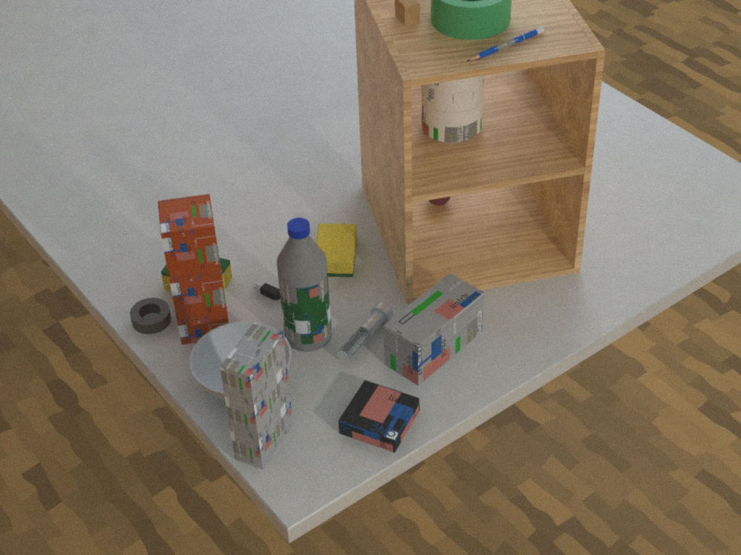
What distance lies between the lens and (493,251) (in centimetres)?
187.3

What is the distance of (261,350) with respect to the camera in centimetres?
149.6

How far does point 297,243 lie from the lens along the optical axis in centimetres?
163.1

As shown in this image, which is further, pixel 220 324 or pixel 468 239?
pixel 468 239

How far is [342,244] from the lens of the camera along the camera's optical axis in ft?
6.108

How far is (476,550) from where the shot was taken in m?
2.439

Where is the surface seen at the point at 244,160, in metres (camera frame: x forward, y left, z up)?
(2.081, 0.214, 0.198)

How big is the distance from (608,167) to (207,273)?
0.738 meters

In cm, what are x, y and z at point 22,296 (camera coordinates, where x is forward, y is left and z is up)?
(303.8, 86.1, -4.7)

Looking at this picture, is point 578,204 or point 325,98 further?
point 325,98

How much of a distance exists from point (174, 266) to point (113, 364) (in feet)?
4.136

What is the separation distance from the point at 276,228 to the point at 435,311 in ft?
1.236

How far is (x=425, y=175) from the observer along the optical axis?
5.611 ft

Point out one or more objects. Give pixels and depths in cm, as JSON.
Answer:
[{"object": "box", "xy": [257, 394], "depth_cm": 150.0}, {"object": "pen", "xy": [507, 43], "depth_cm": 159.4}]

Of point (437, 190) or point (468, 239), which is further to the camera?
point (468, 239)

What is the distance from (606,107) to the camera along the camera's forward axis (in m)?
2.167

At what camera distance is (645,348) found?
2.840m

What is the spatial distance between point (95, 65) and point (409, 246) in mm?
898
